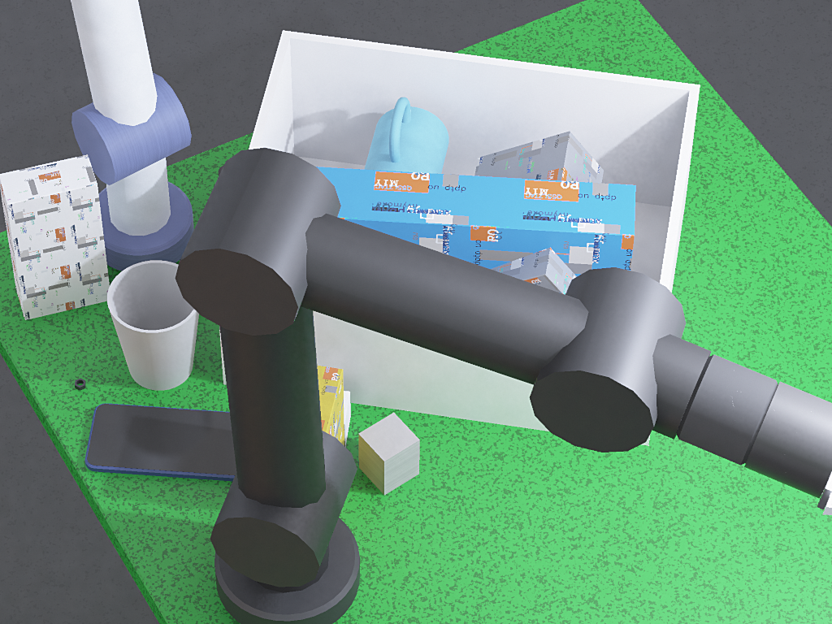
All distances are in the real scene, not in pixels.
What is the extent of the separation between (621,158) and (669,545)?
415mm

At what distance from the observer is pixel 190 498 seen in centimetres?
255.2

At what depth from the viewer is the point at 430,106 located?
2721 mm

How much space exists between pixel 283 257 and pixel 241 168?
89 millimetres

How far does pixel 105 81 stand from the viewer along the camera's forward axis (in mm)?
2555

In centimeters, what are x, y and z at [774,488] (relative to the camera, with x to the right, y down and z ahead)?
(32.7, 16.1, 256.4)

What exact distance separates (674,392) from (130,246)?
2.447 ft

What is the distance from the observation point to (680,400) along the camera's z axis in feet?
6.976

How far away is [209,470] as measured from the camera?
2.562 meters

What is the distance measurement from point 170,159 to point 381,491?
1.263 meters

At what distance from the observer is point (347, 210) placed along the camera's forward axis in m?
2.516

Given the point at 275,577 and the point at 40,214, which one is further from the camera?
the point at 40,214

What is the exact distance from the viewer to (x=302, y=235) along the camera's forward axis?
2.110m

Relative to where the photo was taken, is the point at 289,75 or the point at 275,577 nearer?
the point at 275,577

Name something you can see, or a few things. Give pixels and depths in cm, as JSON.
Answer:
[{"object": "block", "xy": [388, 453], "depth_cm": 252.1}, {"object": "box", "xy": [55, 236], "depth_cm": 260.3}]

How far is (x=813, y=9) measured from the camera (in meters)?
3.917

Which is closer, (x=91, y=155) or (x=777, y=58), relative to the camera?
(x=91, y=155)

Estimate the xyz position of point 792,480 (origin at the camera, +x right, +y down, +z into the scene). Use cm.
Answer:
(28.5, 12.8, 213.1)
